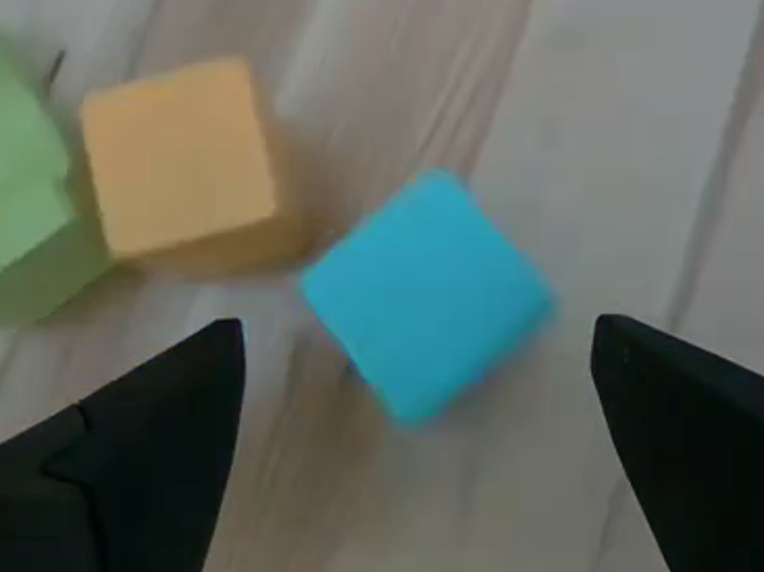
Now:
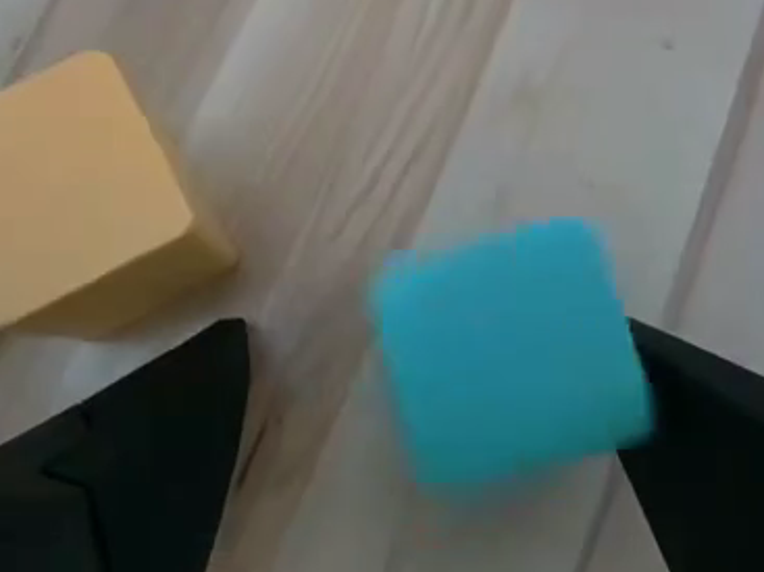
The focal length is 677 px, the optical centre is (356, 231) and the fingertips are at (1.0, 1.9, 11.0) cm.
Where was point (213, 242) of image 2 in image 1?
[293, 216]
